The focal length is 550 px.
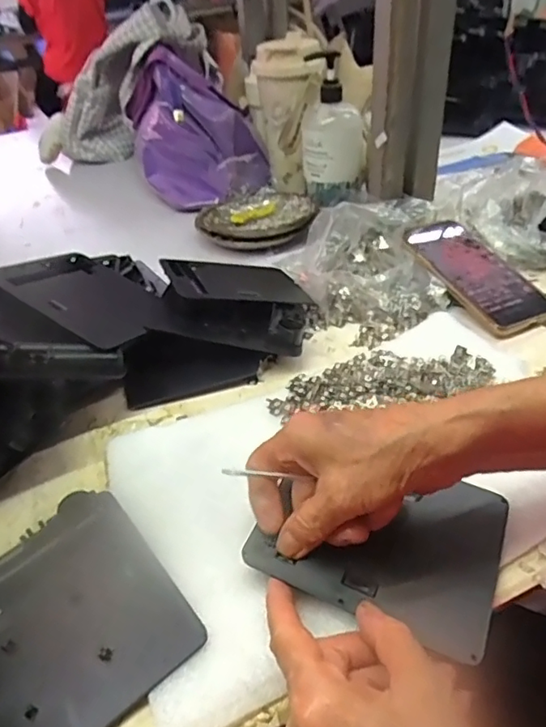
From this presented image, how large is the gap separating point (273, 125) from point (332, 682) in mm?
635

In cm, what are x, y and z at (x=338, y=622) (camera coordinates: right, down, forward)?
(3.4, 13.7, 29.3)

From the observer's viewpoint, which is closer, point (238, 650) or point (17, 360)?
point (238, 650)

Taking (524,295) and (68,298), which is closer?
(68,298)

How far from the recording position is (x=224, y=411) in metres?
0.44

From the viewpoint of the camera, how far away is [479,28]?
916 millimetres

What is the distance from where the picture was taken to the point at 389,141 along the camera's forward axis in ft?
1.93

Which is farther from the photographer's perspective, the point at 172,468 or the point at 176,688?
the point at 172,468

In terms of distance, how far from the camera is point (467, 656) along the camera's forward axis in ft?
0.89

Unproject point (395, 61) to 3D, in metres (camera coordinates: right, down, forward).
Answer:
(0.122, -0.300, 0.550)

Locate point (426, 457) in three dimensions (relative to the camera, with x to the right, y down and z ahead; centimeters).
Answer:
(7.5, 4.6, 27.0)

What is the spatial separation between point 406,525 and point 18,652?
0.23 meters

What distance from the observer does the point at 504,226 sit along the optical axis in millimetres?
596

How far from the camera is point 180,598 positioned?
0.30 m

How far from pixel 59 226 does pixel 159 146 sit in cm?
17.5

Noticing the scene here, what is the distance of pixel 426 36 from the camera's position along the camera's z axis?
0.55m

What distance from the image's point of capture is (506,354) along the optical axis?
18.25 inches

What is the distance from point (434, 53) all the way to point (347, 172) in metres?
0.16

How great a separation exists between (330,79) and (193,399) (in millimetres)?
423

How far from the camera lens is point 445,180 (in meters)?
0.76

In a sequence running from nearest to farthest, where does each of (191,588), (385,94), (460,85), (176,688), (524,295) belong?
(176,688), (191,588), (524,295), (385,94), (460,85)

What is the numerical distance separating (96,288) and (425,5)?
0.41m

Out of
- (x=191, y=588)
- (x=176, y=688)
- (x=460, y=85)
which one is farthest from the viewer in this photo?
(x=460, y=85)
